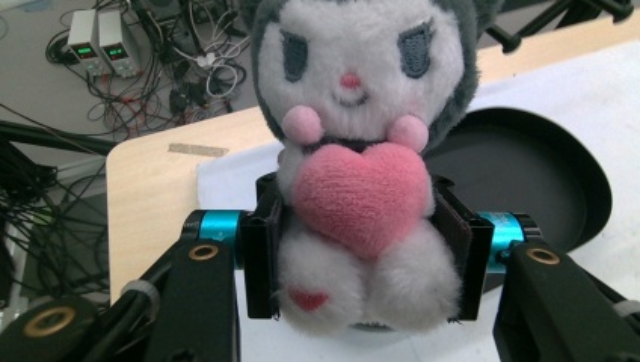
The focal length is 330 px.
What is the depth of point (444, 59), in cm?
6.4
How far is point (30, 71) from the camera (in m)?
1.347
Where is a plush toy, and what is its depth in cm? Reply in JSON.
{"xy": [366, 73], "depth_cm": 6.3}
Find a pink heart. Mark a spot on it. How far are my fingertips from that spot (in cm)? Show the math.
Where the fingertips would meet: at (348, 202), depth ≈ 11.4 cm
Pink heart: at (361, 192), depth ≈ 5.7 cm
Forward = object depth − fingertip depth = 5.7 − 11.4 = -5.7 cm
Right of the fingertips ≈ -0.2 cm
Down from the fingertips ≈ -0.5 cm
Straight-line distance = √(forward² + right² + down²) = √((-5.7)² + (-0.2)² + (-0.5)²) = 5.7 cm
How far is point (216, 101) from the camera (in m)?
1.242
